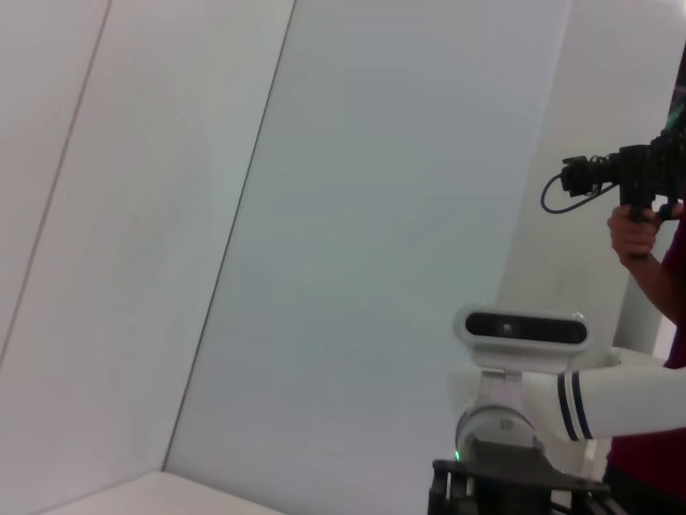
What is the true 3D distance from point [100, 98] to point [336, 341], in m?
Straight line: 0.461 m.
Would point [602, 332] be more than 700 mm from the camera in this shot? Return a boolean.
True
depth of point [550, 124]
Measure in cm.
Looks like 199.7 cm.
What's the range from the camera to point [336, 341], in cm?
It's about 91.1 cm away.
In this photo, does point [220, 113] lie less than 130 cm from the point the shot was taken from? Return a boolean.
True
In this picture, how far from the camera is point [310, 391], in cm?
Maybe 90.5 cm.
